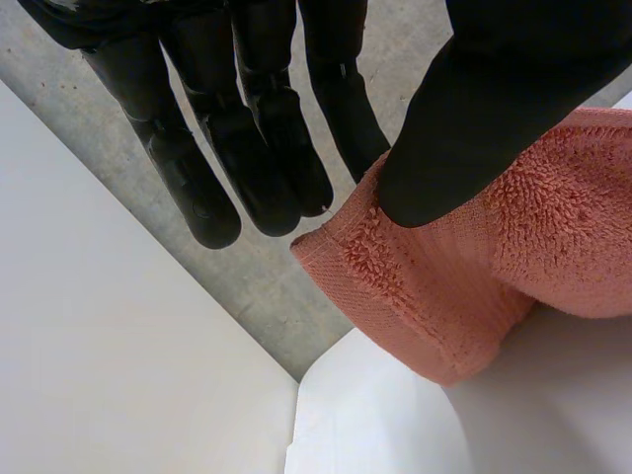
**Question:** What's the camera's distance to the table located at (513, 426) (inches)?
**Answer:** Approximately 10.0in.

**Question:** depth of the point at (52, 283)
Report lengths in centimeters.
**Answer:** Approximately 36.0cm.

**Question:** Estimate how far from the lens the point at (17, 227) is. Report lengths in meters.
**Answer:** Approximately 0.375m.

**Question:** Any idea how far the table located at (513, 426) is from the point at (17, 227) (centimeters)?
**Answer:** Approximately 46.1cm.

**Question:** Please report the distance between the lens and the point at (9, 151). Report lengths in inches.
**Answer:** Approximately 17.7in.

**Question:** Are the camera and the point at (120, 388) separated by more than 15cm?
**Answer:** Yes.

